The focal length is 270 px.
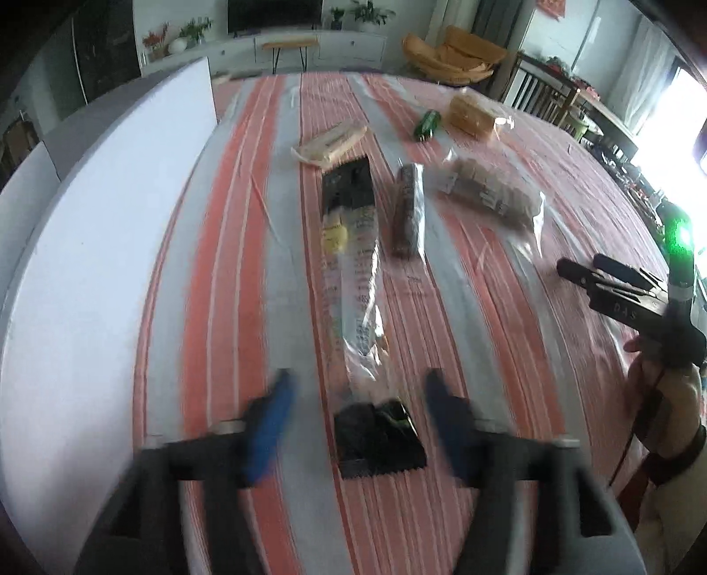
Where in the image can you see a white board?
(111, 243)

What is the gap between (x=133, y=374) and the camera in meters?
0.125

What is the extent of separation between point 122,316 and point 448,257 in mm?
227

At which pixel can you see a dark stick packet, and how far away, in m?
(409,212), 0.192 m

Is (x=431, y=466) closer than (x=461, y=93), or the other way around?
(x=431, y=466)

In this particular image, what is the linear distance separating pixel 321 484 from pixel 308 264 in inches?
5.23

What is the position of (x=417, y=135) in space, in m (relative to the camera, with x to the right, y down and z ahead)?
(0.070, -0.195, 0.266)

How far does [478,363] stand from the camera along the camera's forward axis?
15.8cm

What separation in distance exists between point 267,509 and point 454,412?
0.108 meters

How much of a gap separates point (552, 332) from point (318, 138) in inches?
10.57

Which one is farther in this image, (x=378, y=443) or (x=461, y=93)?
(x=461, y=93)

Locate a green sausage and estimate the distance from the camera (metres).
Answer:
[427,124], 0.267 metres

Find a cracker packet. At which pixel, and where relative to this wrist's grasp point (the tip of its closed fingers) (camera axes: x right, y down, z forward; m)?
[332, 143], offset (-0.023, -0.185, 0.093)

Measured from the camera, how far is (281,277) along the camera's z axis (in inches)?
6.67

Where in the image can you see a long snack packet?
(354,274)

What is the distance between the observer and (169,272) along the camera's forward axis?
0.529 ft

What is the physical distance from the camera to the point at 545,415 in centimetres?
14.4

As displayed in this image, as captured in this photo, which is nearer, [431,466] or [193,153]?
[431,466]

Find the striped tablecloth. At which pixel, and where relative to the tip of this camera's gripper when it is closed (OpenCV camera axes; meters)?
[486, 354], offset (0.085, -0.003, 0.030)

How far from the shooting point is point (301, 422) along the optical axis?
0.132 metres

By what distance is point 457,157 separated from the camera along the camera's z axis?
27.0cm

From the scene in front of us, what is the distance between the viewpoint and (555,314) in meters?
0.184

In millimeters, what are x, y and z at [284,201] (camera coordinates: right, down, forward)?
(-57, -82, 201)
